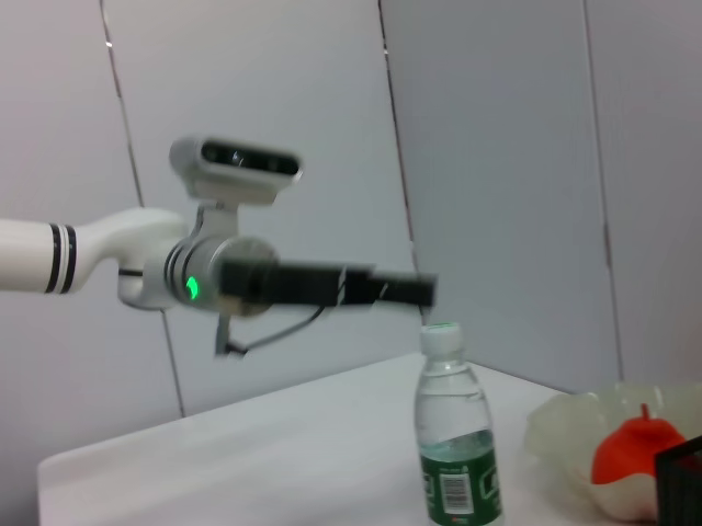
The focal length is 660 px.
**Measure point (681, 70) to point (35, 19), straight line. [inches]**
Measured point to point, point (681, 70) and point (35, 19) are 29.5 inches apart.

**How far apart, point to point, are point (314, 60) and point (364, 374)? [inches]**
Between point (314, 60) and point (364, 374), the distance is 18.9 inches.

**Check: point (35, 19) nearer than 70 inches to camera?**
yes

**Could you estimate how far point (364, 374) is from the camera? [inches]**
In camera coordinates, point (364, 374) has a depth of 40.1 inches.

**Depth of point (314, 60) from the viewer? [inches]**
The distance between the lens and point (314, 60) is 39.2 inches.

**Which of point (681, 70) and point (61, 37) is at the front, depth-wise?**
Between point (681, 70) and point (61, 37), the one more in the foreground is point (681, 70).

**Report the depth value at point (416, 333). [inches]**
From where the picture was taken, point (416, 333) is about 43.1 inches away.

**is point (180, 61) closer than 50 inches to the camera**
yes

